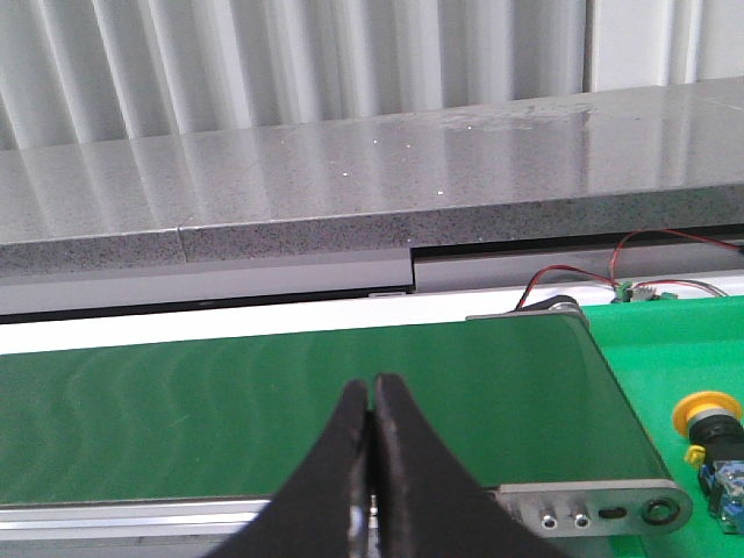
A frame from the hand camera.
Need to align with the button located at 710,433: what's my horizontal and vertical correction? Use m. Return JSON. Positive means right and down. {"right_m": 0.195, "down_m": 0.139}
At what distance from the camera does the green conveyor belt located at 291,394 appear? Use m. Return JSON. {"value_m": 0.340}
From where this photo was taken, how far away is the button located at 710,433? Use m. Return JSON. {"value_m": 0.337}
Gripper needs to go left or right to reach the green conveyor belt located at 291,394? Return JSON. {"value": "left"}
